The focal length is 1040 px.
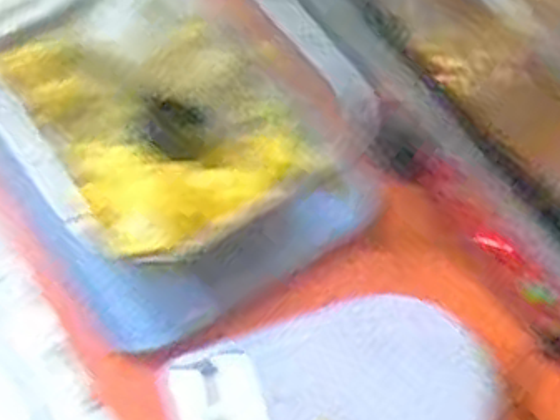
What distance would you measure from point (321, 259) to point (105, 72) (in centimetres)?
20.9

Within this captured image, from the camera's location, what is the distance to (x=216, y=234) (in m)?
0.641

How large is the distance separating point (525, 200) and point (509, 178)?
16mm

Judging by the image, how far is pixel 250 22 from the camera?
2.393ft

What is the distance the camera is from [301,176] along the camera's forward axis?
2.188 feet

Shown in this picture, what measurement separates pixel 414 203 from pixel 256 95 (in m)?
0.149

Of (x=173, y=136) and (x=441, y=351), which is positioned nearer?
(x=441, y=351)

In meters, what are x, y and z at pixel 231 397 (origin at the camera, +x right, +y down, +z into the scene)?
(-0.029, 0.115, 0.631)

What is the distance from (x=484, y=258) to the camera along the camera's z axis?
63.5cm

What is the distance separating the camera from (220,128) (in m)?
0.726

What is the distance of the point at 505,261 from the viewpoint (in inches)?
24.78

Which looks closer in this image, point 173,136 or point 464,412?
point 464,412

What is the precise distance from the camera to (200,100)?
0.732 meters

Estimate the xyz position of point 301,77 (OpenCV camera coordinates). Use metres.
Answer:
(0.015, -0.092, 0.723)

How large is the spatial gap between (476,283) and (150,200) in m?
0.207

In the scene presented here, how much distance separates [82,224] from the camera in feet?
2.140

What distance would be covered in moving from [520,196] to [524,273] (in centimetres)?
4.7

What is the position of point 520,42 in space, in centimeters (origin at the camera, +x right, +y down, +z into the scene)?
(13.8, -9.6, 59.7)

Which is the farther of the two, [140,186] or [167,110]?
[167,110]

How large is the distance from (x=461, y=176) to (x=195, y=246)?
0.169 meters

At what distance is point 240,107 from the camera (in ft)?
2.383
